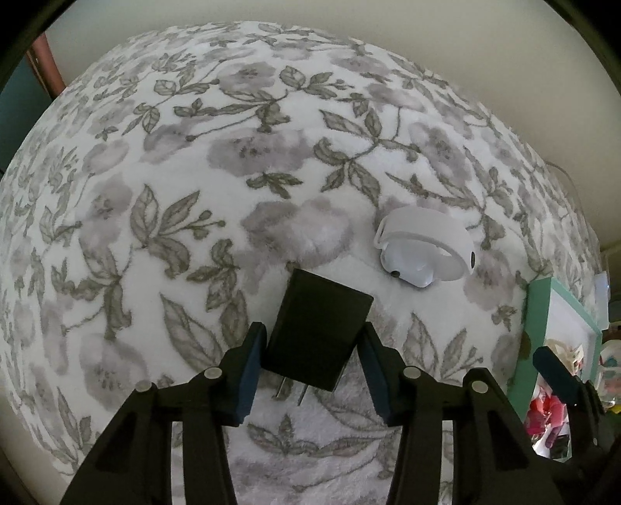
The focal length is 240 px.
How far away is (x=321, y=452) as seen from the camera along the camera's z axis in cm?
11.6

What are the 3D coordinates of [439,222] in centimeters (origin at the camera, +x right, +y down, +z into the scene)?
(7.0, -2.4, 11.3)

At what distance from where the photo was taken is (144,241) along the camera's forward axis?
5.28 inches

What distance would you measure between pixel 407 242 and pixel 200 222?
13.4 cm

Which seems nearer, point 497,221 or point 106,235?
point 106,235

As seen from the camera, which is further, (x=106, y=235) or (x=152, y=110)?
(x=152, y=110)

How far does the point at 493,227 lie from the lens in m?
0.159

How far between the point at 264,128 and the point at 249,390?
0.594 ft

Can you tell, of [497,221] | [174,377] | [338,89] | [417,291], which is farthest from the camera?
[338,89]

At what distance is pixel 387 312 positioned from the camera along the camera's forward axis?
142 mm

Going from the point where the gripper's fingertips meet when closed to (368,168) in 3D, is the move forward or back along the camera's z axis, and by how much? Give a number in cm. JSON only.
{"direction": "forward", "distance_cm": 3.3}

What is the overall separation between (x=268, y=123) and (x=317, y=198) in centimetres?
8.3

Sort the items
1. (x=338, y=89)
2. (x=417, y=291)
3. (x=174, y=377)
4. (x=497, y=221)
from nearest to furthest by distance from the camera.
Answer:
(x=174, y=377) < (x=417, y=291) < (x=497, y=221) < (x=338, y=89)

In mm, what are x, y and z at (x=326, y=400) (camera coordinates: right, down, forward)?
(10, 79, 126)

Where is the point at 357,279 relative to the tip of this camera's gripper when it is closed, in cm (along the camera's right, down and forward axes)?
(3.0, -2.7, 1.4)

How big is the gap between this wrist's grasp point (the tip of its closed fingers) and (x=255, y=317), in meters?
0.031

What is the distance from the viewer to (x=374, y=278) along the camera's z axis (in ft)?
0.479

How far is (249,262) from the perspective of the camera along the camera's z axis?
0.140 m

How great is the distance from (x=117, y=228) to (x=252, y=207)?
0.108 metres

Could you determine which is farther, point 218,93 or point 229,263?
point 218,93

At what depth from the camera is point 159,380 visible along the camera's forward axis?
4.53 inches

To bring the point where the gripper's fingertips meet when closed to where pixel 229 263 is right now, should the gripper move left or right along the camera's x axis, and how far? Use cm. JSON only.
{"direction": "left", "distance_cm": 4.8}

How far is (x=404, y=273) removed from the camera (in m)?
0.142

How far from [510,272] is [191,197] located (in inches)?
10.69

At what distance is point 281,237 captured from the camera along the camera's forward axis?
14.5cm

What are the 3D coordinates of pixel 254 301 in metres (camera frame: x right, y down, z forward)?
(-0.032, 0.020, 0.135)

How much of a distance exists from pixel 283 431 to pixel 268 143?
0.637 feet
